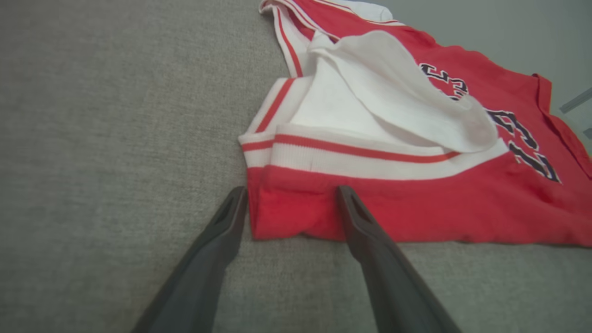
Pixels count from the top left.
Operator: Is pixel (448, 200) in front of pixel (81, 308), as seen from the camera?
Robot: No
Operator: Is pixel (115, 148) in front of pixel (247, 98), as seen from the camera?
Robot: Yes
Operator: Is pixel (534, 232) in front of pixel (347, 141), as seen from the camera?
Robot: No
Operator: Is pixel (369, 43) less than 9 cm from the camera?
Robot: No
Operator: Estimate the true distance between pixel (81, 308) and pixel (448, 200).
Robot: 16.2 cm
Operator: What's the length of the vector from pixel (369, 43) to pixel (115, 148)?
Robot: 13.2 cm
